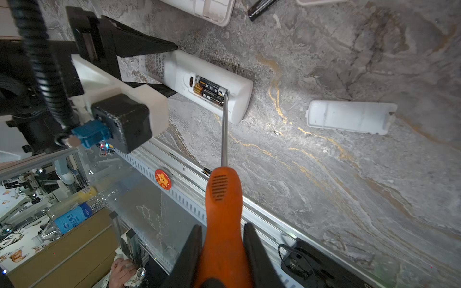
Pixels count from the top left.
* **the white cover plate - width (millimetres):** 25
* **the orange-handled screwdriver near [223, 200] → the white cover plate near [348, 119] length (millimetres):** 135
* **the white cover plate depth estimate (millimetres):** 143
